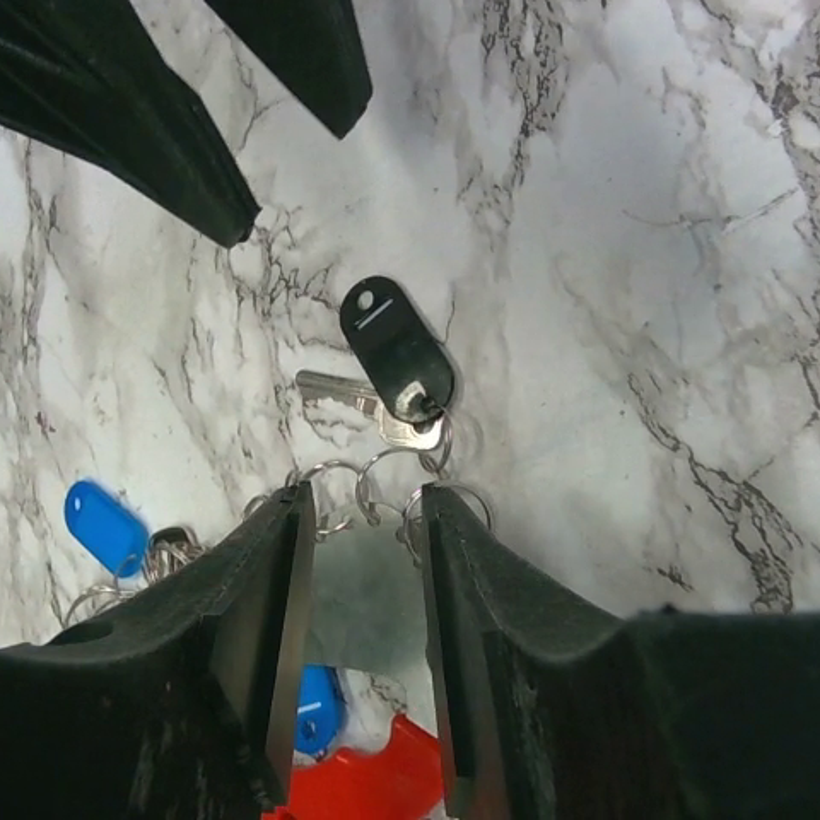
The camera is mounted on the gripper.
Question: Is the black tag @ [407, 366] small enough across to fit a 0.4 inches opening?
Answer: No

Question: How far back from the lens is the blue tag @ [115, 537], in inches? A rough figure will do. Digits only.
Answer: 9

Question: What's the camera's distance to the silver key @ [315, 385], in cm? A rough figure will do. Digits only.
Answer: 21

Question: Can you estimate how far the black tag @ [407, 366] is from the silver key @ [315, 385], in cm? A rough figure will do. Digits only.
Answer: 3

